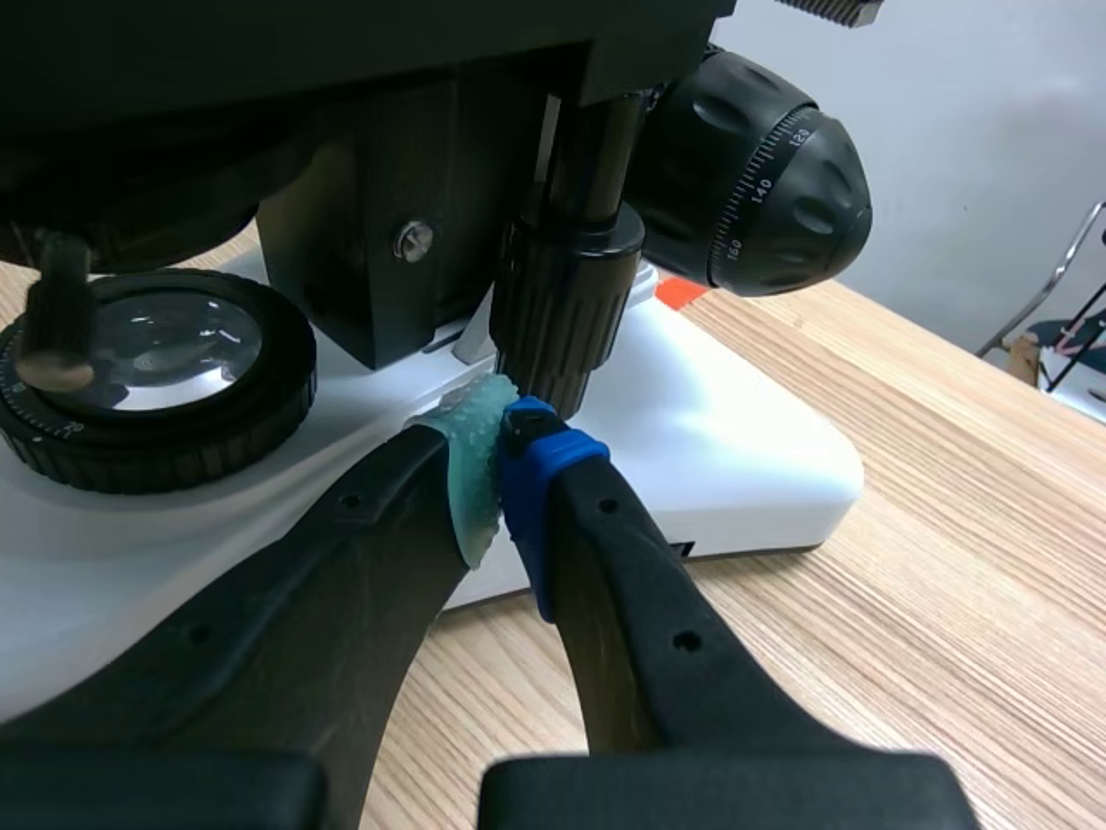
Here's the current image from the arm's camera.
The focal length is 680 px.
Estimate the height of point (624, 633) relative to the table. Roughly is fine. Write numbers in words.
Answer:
Five inches.
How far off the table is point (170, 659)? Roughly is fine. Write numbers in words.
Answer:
Five inches.
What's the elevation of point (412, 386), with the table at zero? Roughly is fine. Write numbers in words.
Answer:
Three inches.
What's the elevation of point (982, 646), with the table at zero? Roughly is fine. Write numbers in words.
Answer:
Zero inches.
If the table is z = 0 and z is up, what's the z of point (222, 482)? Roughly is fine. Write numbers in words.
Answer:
Three inches.
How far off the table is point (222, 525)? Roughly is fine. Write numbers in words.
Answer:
Three inches.
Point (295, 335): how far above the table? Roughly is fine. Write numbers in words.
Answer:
Three inches.
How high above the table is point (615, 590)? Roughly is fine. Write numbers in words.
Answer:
Five inches.
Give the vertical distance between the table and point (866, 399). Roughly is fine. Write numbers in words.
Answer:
Zero inches.
